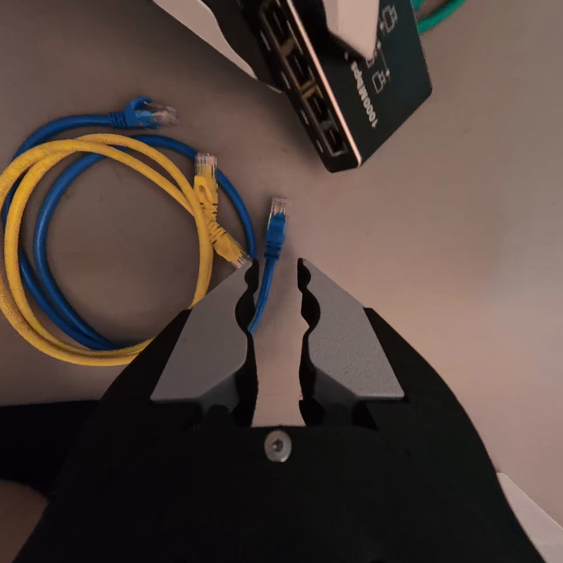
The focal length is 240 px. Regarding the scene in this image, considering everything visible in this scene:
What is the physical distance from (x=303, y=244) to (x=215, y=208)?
0.06m

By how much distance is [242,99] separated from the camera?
0.486 ft

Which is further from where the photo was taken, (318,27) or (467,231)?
(467,231)

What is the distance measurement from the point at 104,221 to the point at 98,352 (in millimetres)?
90

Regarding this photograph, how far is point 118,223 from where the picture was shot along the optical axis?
0.16m

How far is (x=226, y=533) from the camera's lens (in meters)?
0.04

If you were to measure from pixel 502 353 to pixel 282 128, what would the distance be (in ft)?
0.76

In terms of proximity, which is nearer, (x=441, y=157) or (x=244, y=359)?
(x=244, y=359)

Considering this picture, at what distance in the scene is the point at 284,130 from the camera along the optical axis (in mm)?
152

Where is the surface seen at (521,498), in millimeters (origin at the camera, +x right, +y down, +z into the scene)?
(185, 166, 182)

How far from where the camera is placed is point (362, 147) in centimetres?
11.4

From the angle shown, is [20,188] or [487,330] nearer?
[20,188]

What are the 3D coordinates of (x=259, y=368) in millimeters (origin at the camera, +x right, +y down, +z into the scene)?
(-17, 69, 186)

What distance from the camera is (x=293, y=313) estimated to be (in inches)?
6.96

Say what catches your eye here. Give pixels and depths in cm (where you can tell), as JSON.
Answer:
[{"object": "grey table", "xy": [426, 274], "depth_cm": 17.1}, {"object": "free blue plug", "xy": [275, 225], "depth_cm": 14.9}, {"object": "yellow cord", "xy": [106, 141]}]

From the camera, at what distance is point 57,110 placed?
0.486ft

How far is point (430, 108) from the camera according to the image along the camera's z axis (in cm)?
15.0

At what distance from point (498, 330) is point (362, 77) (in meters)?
0.20
